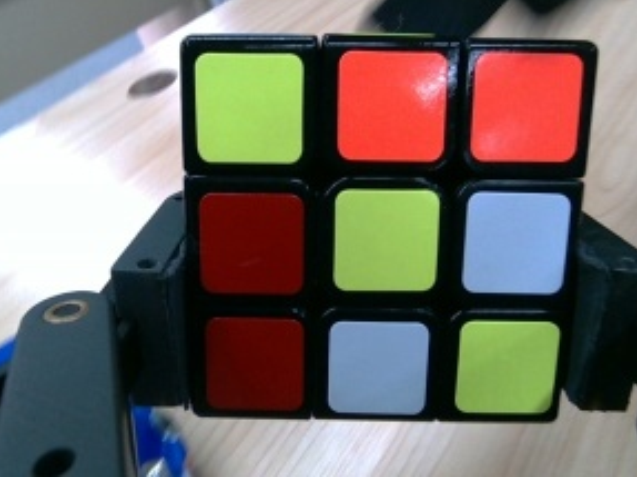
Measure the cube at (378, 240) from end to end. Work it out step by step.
Real span ~ 1.7 cm
Edges: (334, 240), (438, 240)
Span in the image = 438 - 334 = 104 px
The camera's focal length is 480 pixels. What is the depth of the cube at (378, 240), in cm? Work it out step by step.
Distance = focal length * real span / span in the image = 480 * 1.7 / 104 = 7.8 cm
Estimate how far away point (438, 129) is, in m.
0.075
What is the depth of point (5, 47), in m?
1.410
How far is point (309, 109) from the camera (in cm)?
7.5
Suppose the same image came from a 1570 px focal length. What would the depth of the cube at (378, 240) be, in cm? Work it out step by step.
Distance = focal length * real span / span in the image = 1570 * 1.7 / 104 = 25.7 cm
